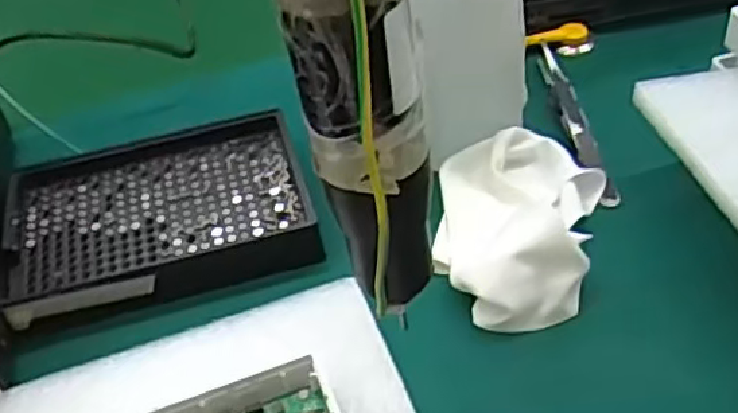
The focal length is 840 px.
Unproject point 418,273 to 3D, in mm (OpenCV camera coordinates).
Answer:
(16, 22, 277)

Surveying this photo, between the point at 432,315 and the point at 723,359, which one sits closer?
the point at 723,359

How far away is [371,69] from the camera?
0.656 ft

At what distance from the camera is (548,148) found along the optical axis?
1.344ft

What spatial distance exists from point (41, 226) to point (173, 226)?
6.4 cm

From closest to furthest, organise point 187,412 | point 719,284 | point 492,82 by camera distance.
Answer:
point 187,412 → point 719,284 → point 492,82

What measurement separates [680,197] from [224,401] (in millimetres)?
225

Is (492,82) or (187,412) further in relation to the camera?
(492,82)

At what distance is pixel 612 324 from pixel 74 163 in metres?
0.268

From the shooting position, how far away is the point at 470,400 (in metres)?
0.319

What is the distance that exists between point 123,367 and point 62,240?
86 mm

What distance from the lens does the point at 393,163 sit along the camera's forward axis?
226 mm

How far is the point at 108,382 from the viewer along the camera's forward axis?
0.329m

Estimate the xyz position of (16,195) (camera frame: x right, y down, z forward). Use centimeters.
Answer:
(-16.9, -0.5, 40.6)

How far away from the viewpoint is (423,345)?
33.7 cm

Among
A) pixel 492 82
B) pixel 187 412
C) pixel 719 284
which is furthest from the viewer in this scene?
pixel 492 82

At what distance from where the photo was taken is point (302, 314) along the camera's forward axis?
0.345m

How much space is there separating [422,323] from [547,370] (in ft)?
0.176

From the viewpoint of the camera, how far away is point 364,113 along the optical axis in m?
0.206

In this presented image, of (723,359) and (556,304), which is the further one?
(556,304)

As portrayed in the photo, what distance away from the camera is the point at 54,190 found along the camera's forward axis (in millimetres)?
414

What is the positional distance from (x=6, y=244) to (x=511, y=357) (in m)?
0.227

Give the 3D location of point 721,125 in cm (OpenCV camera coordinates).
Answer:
(15.2, -3.5, 36.0)
